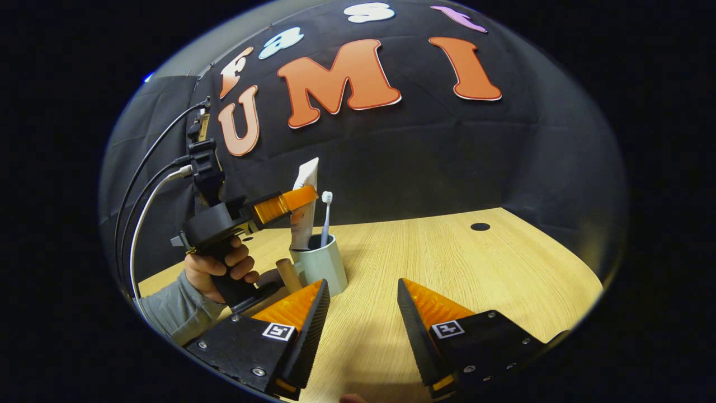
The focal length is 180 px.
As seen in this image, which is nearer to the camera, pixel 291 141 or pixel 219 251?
pixel 219 251

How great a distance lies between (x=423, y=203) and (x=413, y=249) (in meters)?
0.218

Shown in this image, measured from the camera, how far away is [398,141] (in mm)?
454

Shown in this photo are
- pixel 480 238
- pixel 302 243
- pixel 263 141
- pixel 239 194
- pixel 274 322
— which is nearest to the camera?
pixel 274 322

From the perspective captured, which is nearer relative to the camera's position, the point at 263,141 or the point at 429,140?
the point at 429,140

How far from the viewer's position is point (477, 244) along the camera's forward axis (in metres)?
0.307

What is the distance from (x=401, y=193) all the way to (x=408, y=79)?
38.7cm

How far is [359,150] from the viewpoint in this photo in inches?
19.38

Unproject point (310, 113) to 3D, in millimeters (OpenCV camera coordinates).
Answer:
(-147, -319, 462)

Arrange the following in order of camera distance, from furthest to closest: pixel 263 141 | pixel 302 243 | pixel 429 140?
pixel 263 141 → pixel 429 140 → pixel 302 243

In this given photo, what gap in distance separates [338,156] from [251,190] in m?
0.436

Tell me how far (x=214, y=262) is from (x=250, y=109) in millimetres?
648

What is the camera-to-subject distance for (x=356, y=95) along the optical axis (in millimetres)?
408

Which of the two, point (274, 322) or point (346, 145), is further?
point (346, 145)

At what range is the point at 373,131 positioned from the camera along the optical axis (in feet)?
1.496

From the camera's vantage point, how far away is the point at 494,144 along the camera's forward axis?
0.377 meters

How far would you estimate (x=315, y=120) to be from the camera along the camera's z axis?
0.473 meters

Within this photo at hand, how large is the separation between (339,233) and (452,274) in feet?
1.230

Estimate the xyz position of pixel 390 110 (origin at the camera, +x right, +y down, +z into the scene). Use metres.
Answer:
(0.084, -0.292, 0.414)

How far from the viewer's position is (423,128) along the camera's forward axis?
1.372 feet

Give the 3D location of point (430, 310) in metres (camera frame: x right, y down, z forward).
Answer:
(0.043, 0.072, 0.086)

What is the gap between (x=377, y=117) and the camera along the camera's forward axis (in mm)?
432

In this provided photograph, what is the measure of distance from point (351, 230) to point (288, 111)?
1.595 feet
